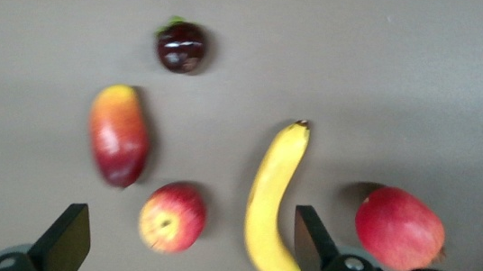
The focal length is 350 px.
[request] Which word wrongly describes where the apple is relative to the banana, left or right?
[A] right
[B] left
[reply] [A] right
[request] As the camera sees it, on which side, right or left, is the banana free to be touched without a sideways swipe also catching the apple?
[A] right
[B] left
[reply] [A] right
